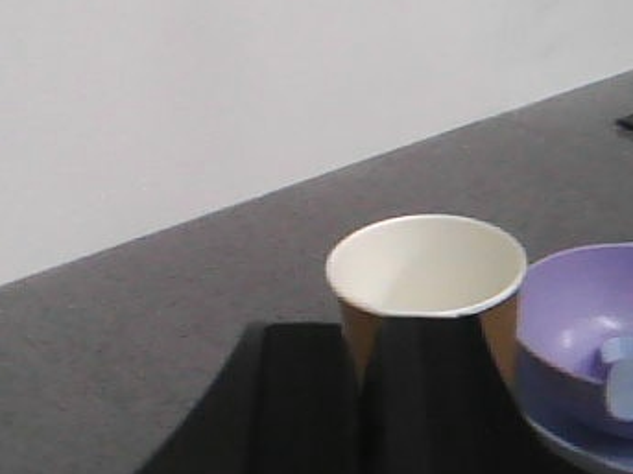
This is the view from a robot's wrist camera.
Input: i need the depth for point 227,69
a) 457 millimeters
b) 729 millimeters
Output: b)
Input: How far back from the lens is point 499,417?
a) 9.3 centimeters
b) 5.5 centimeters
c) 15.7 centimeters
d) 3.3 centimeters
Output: a)
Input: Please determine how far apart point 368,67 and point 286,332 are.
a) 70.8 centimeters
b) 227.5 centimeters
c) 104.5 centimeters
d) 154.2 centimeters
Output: a)
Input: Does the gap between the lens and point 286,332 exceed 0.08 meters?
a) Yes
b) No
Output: a)
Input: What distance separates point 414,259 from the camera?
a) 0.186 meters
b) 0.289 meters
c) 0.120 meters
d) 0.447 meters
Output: d)
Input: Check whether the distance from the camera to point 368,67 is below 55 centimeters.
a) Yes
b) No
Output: b)
